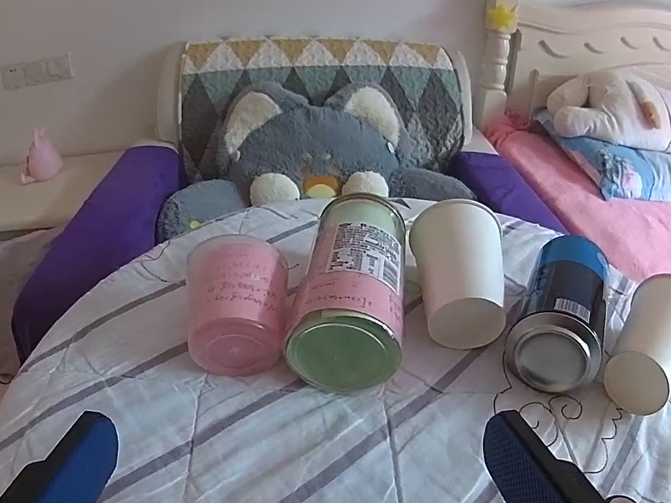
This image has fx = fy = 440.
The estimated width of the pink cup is 2 inches.
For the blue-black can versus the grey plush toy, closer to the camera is the blue-black can.
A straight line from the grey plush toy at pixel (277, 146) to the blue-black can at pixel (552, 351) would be 28 inches long.
